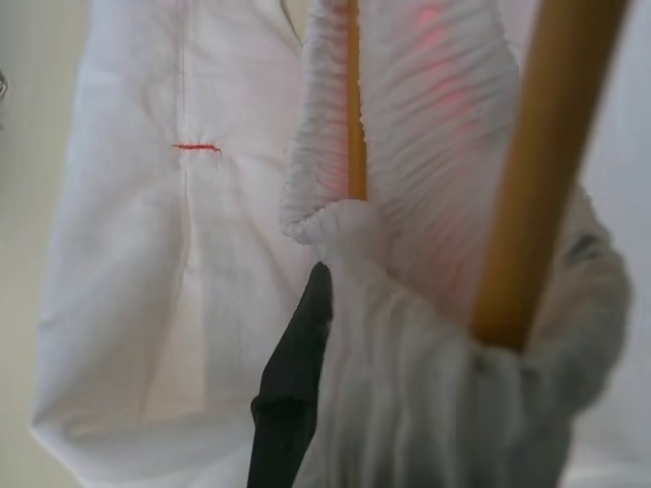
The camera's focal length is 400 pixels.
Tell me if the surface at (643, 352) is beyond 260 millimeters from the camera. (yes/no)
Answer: no
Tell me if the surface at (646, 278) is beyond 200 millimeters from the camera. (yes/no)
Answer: no
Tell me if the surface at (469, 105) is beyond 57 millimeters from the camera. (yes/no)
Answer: yes
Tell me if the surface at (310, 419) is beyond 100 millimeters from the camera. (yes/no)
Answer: no
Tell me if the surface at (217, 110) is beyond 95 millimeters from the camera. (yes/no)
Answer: yes
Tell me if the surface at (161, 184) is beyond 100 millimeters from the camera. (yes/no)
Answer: yes
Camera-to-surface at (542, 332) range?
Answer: about 66 millimeters
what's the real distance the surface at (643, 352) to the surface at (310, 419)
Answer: about 113 millimeters
